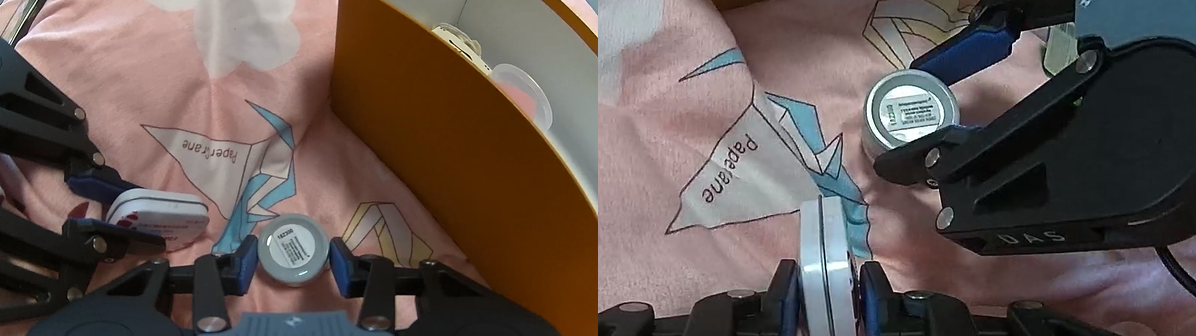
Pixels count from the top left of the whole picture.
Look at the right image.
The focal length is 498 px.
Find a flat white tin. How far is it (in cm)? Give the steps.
Pixel: (826, 277)
Endpoints: (800, 276), (853, 271)
Apparent size = √((853 - 800)² + (276 - 271)²) = 53 px
Actual size ≈ 1.5 cm
Distance = focal length · actual size / apparent size = 498 · 1.5 / 53 = 14.1 cm
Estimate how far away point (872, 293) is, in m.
0.12
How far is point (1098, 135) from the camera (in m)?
0.10
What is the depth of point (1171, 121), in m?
0.09
